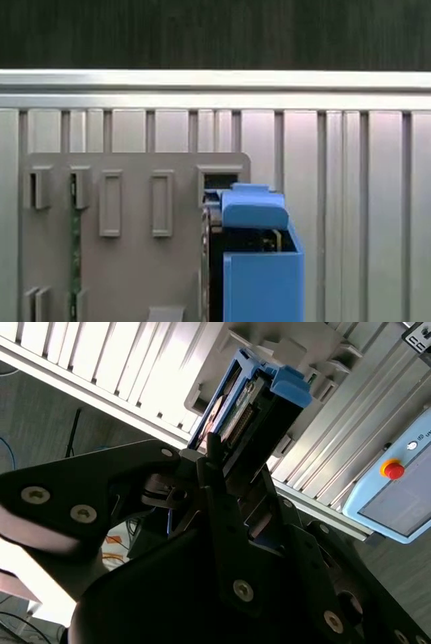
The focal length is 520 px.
(1) Tell me how far into the scene the disk at (262, 283) sits, measured from the camera. Reply in plain English.
Solution: From the lens, the disk at (262, 283) is about 0.12 m away.
(2) Say the depth of the grey fixture plate at (126, 269). Reply in plain English.
Solution: The depth at the grey fixture plate at (126, 269) is 0.47 m.
(3) camera to the spot at pixel (296, 34) longer than camera to the spot at pixel (200, 100)? Write 1 for yes and 0 for no.
Solution: 1
(4) How far back from the lens is the spot at pixel (341, 67)? Reply in plain English.
Solution: The spot at pixel (341, 67) has a depth from the camera of 1.30 m.
(5) What is the direct line distance between the grey fixture plate at (126, 269) and the disk at (262, 283)? Reply in plain English.
Solution: The real-world distance between the grey fixture plate at (126, 269) and the disk at (262, 283) is approximately 0.36 m.
(6) From where this photo was taken, how far away is the spot at pixel (22, 29)? Reply in plain English.
Solution: The spot at pixel (22, 29) appears at a camera distance of 1.29 m.
